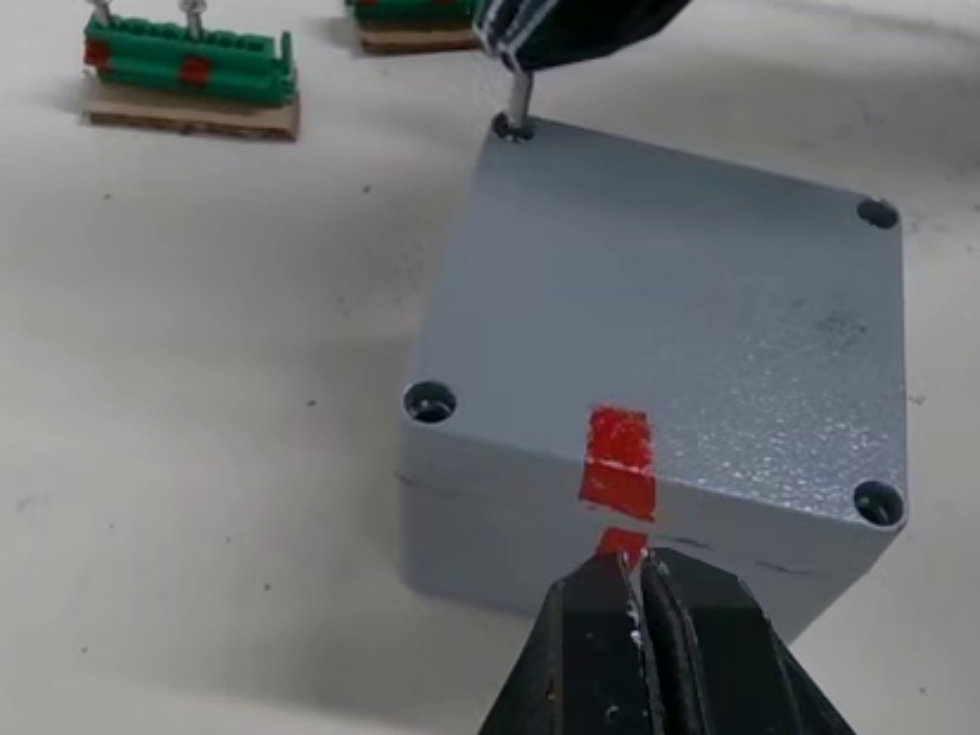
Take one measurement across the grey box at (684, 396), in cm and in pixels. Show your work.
Physical span ≈ 7.4 cm
Edge pixels: (419, 343), (908, 441)
Span in pixels = sqrt((908 - 419)^2 + (441 - 343)^2) = 499 px
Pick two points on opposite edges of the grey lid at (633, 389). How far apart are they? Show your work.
Physical span ≈ 7.4 cm
Edge pixels: (417, 340), (907, 452)
Span in pixels = sqrt((907 - 417)^2 + (452 - 340)^2) = 503 px
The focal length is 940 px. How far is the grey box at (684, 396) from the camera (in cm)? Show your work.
Depth = focal length * physical span / span in pixels = 940 * 7.4 / 499 = 13.9 cm
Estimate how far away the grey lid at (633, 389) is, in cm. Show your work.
Depth = focal length * physical span / span in pixels = 940 * 7.4 / 503 = 13.8 cm
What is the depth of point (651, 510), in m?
0.137
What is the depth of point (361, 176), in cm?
22.7
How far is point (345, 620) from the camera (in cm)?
17.0
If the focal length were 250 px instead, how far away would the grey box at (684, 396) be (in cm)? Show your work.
Depth = focal length * physical span / span in pixels = 250 * 7.4 / 499 = 3.7 cm
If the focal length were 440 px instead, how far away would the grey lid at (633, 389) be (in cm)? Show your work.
Depth = focal length * physical span / span in pixels = 440 * 7.4 / 503 = 6.5 cm
